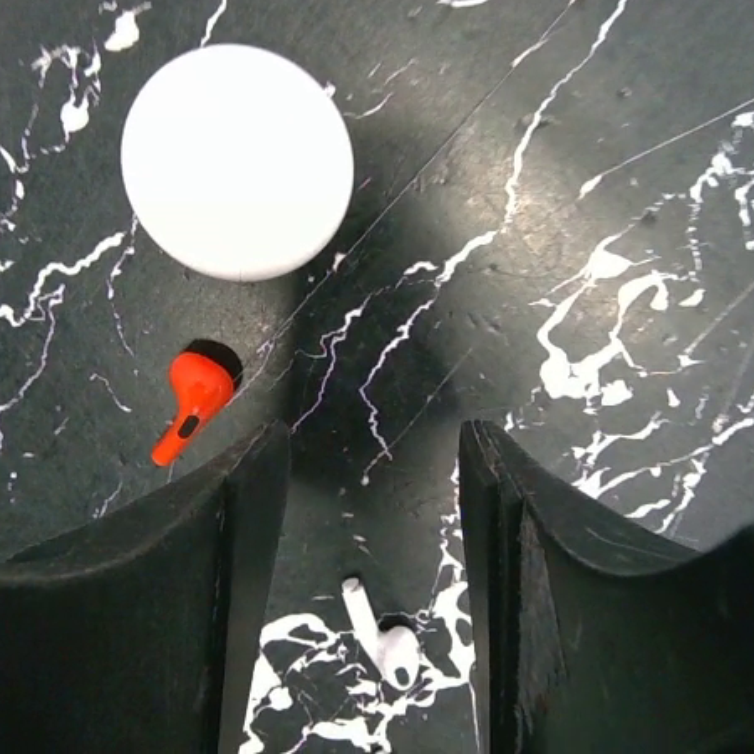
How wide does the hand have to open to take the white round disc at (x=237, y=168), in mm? Close to 49 mm.
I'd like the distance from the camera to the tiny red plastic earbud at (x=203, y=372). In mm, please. Looks like 161 mm.
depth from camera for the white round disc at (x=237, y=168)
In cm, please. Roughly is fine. Its depth is about 14 cm.
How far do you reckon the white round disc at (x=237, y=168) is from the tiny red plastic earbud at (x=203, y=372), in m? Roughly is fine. roughly 0.05 m
